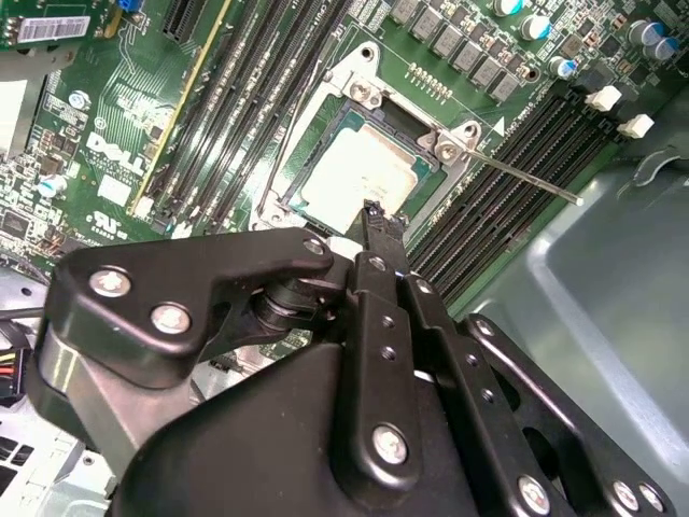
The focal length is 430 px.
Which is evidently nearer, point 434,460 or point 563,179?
point 434,460

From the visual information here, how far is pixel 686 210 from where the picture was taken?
0.157 meters

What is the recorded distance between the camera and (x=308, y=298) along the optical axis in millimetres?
113

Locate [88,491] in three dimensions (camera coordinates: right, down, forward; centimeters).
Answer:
(-11.3, 10.5, 18.7)

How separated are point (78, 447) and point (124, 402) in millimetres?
228

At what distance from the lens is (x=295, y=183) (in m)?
0.197

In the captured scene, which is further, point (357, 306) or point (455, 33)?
point (455, 33)

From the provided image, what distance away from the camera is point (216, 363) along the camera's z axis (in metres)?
0.253

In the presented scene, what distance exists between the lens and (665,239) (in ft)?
0.521

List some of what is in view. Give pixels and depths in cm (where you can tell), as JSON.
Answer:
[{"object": "thin locking lever", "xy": [529, 178]}, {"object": "cpu", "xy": [355, 171], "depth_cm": 19.0}]

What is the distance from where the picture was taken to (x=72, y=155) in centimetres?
19.3

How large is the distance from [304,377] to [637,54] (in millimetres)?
191

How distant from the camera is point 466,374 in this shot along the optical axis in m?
0.091

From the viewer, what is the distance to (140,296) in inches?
2.80

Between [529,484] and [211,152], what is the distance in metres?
0.172

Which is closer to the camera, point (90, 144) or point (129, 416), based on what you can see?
point (129, 416)

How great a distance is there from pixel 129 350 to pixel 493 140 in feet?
0.568

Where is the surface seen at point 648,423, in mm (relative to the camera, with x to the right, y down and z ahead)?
(95, 52, 131)
